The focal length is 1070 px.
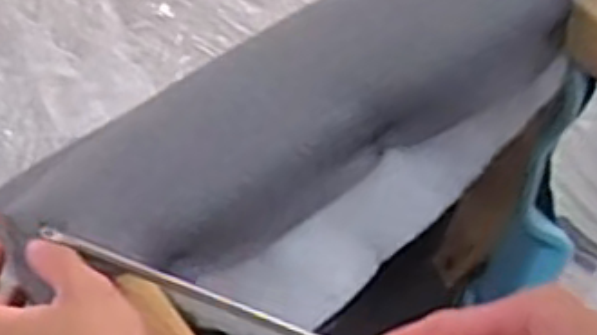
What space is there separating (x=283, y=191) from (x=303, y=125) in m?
0.037

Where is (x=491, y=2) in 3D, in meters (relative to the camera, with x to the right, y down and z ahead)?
(0.112, -0.096, 0.649)

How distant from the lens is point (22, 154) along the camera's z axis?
45.47 inches

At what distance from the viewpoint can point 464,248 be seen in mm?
920

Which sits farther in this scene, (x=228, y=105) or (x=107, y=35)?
(x=107, y=35)

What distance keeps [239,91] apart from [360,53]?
73 mm

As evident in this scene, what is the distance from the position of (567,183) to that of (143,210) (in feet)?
2.250

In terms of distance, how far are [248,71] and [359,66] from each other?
0.202ft

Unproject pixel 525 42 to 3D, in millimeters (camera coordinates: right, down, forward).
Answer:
(130, -71, 639)

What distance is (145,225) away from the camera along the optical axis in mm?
550

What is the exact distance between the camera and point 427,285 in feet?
3.082

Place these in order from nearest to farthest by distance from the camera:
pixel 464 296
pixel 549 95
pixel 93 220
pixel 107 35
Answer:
pixel 93 220
pixel 549 95
pixel 464 296
pixel 107 35

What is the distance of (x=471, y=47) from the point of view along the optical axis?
2.075 feet

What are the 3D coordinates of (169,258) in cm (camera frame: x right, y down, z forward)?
(-6.7, 4.7, 55.2)

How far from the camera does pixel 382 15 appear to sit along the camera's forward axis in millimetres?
636

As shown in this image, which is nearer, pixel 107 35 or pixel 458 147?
pixel 458 147

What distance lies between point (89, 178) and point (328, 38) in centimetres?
15.6

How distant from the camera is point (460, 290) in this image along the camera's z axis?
94.3 centimetres

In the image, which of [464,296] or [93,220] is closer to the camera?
[93,220]

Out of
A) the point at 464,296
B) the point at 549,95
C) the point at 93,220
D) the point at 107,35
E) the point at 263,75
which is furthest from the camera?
the point at 107,35

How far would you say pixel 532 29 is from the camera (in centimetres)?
63.9

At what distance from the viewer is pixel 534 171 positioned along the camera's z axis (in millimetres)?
814

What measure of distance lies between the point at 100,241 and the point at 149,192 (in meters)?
0.038
